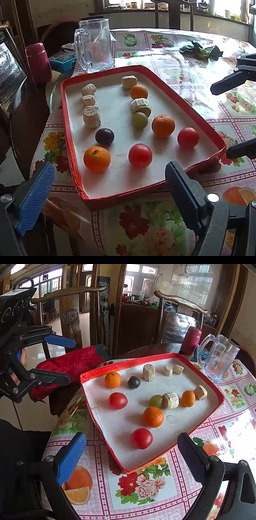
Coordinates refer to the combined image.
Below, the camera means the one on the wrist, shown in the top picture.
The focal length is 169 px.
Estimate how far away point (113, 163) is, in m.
0.227
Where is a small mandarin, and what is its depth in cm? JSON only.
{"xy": [139, 92], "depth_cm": 31.3}
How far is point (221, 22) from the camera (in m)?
1.337
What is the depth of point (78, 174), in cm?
20.1
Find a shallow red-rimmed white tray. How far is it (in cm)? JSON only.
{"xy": [164, 155], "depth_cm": 22.8}
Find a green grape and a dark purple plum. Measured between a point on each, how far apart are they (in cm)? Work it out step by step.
Green grape: pixel (140, 120), depth ≈ 26.4 cm
Dark purple plum: pixel (105, 136), depth ≈ 24.3 cm
Offset in the image plane ≈ 6.0 cm
Depth offset = 26.4 - 24.3 = 2.1 cm
Total distance = √(offset in the image plane² + depth offset²) = √(6.0² + 2.1²) = 6.4 cm
